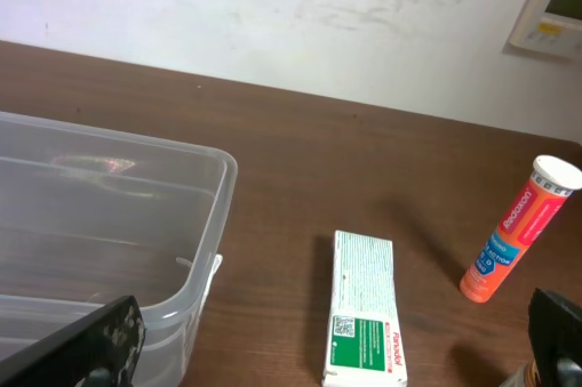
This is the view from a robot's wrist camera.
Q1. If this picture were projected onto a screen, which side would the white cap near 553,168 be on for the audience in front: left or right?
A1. right

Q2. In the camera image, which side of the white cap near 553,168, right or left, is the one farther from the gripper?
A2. right

